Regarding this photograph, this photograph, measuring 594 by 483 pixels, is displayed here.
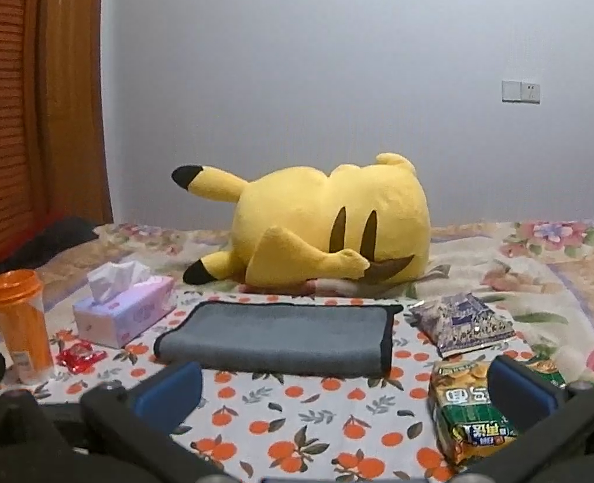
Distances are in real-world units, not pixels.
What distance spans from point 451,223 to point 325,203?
1161mm

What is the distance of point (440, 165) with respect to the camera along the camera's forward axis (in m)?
1.748

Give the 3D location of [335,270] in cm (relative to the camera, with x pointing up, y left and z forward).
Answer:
(-4.9, -6.6, 74.7)

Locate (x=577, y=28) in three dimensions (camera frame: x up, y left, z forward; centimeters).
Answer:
(95.0, -118.2, 142.5)

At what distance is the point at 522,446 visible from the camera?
0.198 ft

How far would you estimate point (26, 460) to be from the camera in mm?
56

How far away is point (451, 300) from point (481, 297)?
0.152m

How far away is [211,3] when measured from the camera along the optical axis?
70.55 inches

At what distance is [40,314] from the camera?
1.581ft

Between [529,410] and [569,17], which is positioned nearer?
[529,410]

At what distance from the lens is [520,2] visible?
147.0 cm

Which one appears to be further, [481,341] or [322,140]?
[322,140]

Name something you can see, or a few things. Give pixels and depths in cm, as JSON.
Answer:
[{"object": "red wrapper", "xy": [79, 358], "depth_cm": 52.8}]

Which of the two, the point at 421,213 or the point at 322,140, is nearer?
the point at 421,213

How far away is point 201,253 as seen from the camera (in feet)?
3.533

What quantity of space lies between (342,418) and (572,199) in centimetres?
172.0

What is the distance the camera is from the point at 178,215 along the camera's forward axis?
6.914 feet

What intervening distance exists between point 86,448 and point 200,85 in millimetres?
2026
